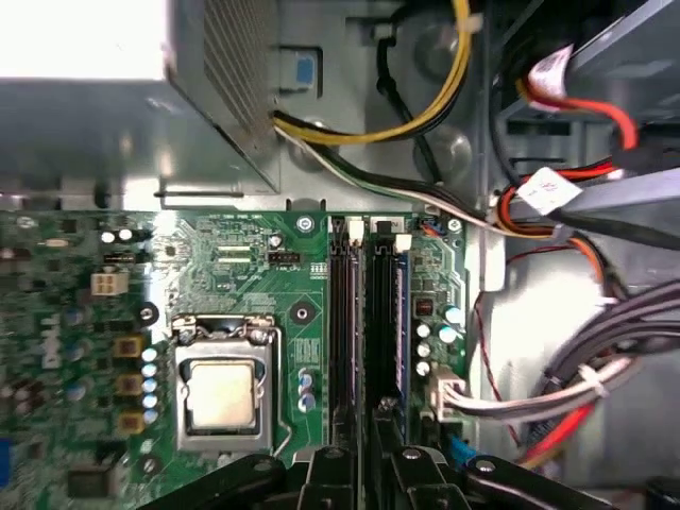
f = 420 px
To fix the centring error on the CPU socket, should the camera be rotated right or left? left
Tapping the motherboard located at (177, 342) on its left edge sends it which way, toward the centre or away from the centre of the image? toward the centre
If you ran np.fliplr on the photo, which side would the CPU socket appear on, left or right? right
